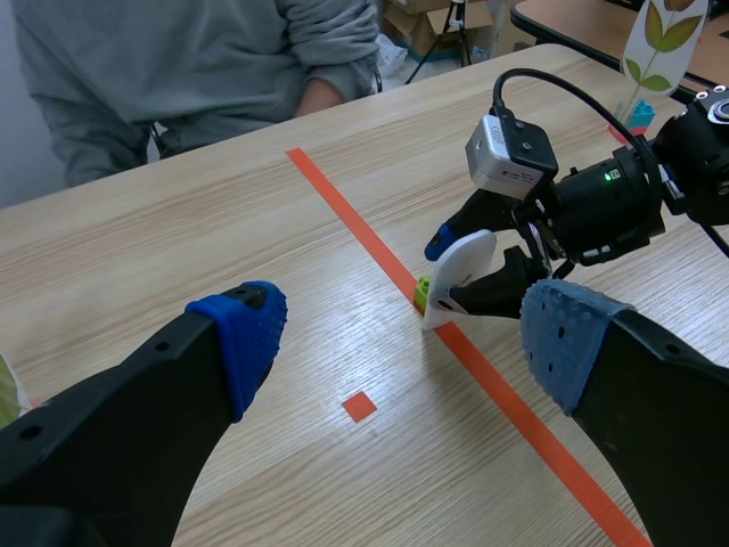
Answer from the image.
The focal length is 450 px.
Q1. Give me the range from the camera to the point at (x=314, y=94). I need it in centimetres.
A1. 71.9 centimetres

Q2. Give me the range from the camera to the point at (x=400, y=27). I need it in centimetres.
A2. 223.2 centimetres

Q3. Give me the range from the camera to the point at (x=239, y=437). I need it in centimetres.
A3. 32.9 centimetres

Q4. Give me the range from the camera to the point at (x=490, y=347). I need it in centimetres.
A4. 38.2 centimetres

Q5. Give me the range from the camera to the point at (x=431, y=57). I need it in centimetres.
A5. 230.0 centimetres

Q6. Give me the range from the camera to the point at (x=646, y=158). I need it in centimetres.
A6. 26.8 centimetres

